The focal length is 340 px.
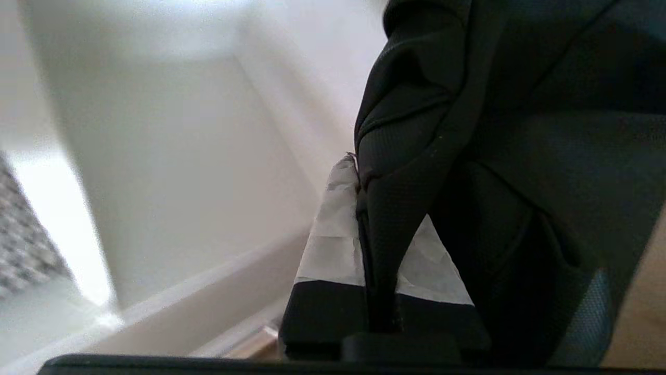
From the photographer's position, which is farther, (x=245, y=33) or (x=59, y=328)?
(x=245, y=33)

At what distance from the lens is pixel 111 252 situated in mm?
535

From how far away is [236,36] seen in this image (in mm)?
747

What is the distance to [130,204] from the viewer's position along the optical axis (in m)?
0.580

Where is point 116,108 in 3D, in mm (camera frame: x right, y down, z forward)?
(-401, -150, 612)

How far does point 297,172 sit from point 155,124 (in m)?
0.307

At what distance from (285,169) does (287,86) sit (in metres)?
0.183

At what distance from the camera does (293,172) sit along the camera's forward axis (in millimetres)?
781

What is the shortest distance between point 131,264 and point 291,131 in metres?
0.406

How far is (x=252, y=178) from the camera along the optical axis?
0.723m

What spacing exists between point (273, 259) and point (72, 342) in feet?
1.094

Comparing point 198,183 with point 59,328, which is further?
point 198,183

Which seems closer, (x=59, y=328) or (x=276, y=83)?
(x=59, y=328)

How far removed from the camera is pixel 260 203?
70.8 cm

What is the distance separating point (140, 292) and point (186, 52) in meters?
0.488

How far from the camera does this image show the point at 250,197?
70.3cm

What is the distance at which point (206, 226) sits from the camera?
0.634 m

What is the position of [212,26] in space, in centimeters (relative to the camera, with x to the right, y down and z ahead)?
(-25.2, -33.4, 68.5)

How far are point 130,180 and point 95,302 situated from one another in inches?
8.17

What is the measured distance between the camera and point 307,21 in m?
0.616

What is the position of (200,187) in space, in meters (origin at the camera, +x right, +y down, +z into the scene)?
(-0.264, -0.004, 0.658)
